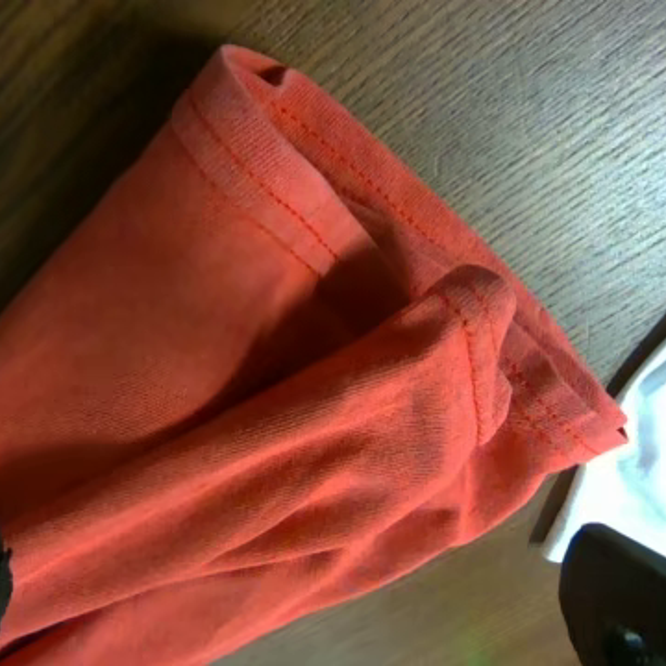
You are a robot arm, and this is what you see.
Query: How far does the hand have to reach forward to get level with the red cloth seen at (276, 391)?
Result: 5 cm.
